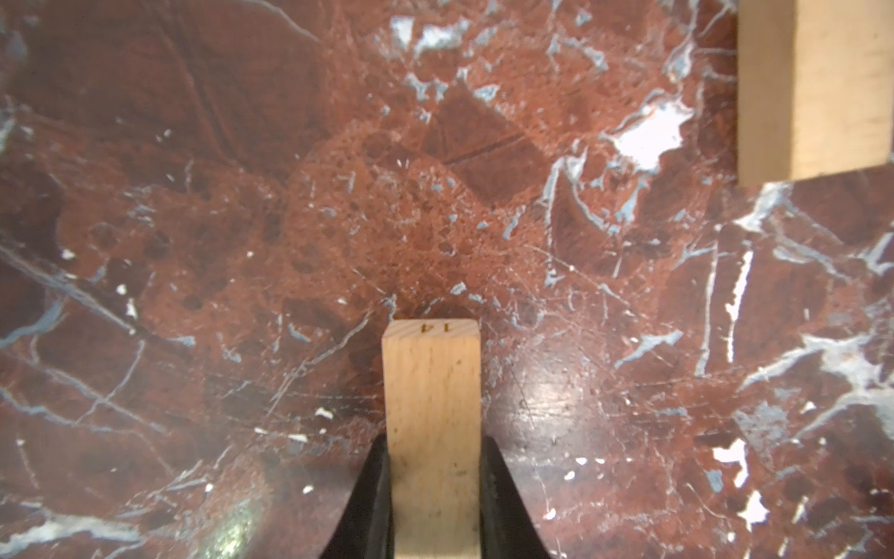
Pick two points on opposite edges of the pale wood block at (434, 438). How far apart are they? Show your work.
Real size ≈ 2.4 cm
Edge pixels: (388, 439), (481, 438)
Size in pixels = √((481 - 388)² + (439 - 438)²) = 93 px
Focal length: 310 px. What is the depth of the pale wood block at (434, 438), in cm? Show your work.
Depth = focal length × real size / size in pixels = 310 × 2.4 / 93 = 8.0 cm
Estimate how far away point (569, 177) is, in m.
0.087
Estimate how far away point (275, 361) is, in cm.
9.3
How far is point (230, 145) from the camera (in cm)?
8.3
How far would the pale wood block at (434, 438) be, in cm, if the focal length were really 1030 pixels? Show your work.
Depth = focal length × real size / size in pixels = 1030 × 2.4 / 93 = 26.6 cm
